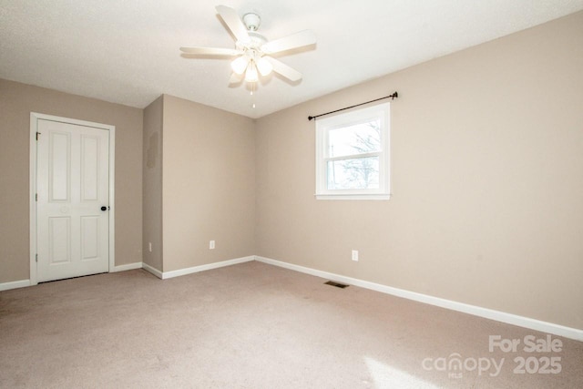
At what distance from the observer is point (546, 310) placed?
2107mm

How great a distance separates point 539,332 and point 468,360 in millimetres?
883

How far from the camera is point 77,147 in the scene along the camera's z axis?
3.68 m

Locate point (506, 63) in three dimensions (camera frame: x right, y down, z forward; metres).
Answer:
(1.88, -1.14, 2.29)

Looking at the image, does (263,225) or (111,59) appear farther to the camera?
(263,225)

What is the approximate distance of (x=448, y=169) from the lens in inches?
102

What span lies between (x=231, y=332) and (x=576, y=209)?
2837mm

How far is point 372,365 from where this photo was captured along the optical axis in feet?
5.57

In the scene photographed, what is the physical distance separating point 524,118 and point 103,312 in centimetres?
416

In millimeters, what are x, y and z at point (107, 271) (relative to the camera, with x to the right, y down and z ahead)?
(-2722, 1148, 3896)

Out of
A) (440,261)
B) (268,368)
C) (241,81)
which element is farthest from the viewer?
(241,81)

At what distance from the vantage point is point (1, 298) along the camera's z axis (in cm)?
285

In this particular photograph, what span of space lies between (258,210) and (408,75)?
3.05 m

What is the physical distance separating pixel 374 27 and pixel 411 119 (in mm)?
1041

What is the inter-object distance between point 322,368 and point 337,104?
2982 mm

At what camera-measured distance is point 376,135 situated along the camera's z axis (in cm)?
319

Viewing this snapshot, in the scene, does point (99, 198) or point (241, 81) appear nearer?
point (241, 81)

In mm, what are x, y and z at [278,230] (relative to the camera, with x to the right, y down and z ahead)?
(-216, 582, 4301)

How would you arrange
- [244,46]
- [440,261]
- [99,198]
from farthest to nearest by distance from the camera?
1. [99,198]
2. [440,261]
3. [244,46]

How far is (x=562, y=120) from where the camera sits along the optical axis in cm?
206

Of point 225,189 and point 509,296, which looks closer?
point 509,296

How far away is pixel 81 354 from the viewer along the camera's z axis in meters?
1.82

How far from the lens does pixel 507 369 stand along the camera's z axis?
1670mm
